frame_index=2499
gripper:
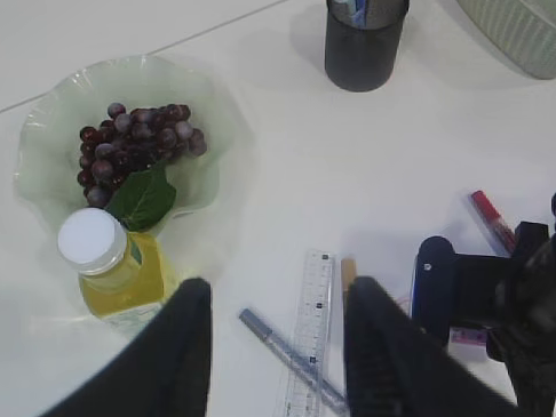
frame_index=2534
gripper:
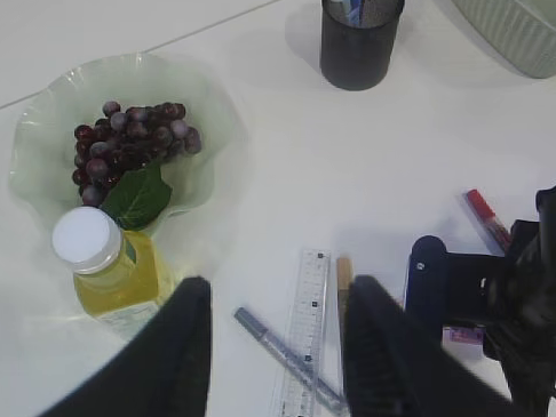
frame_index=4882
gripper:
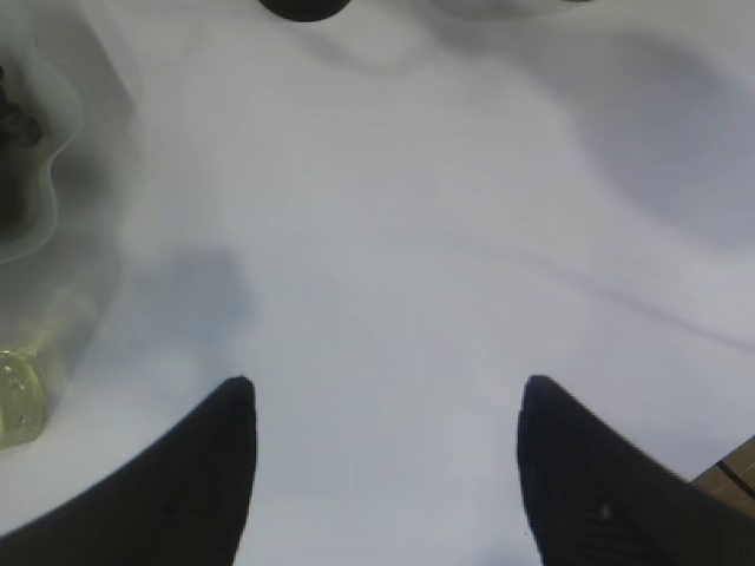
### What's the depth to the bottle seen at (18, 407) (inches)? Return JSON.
{"answer_in": 13.0}

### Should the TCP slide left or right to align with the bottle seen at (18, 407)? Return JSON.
{"answer": "left"}

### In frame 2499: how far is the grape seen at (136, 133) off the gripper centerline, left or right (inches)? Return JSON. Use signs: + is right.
{"right_in": -5.1}

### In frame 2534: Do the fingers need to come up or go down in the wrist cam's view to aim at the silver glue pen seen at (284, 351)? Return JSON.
{"answer": "down"}

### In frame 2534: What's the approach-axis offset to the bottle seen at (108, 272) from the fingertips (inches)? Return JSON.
{"answer_in": 8.8}

